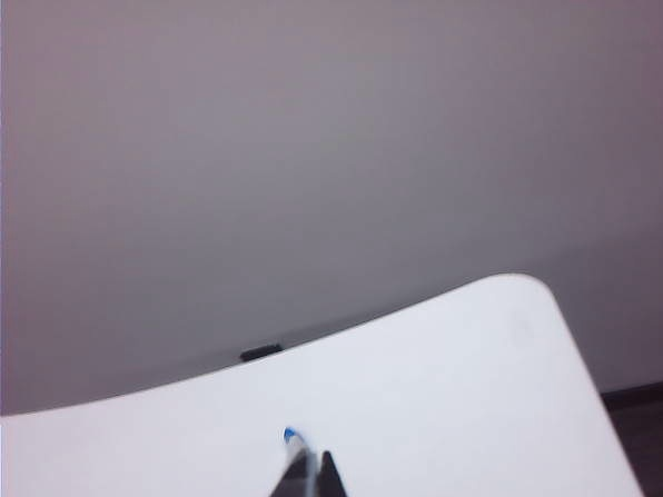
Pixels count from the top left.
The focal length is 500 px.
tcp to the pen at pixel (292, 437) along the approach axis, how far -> It's 9.2 inches.
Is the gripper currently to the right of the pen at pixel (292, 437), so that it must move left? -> Yes
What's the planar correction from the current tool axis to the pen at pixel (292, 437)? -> It's 2.2 inches to the left and 10.9 inches down in the gripper's frame.
